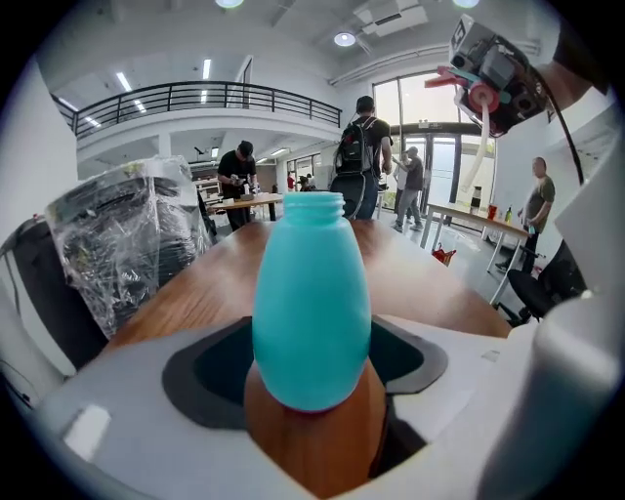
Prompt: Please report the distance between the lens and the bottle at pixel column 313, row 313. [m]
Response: Approximately 0.06 m.

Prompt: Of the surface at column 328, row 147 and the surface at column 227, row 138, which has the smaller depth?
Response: The surface at column 227, row 138.

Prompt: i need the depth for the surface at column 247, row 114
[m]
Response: Approximately 2.52 m.

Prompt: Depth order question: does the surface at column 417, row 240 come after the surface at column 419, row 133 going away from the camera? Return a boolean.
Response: False

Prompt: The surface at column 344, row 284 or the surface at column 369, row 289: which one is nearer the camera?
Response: The surface at column 344, row 284.

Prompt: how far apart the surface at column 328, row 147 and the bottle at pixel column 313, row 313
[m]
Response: Approximately 5.70 m.

